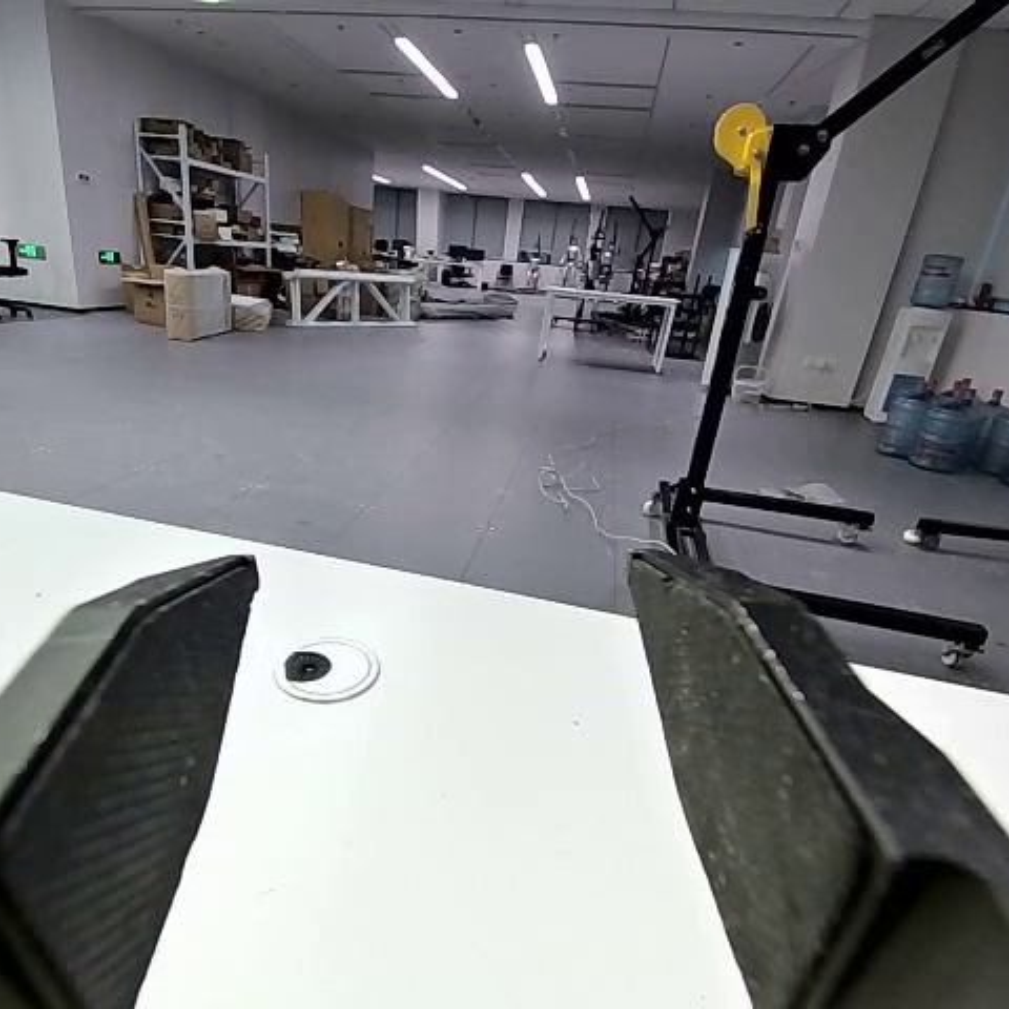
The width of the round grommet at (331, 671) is 6.1 cm.
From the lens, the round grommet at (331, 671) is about 37.1 cm away.
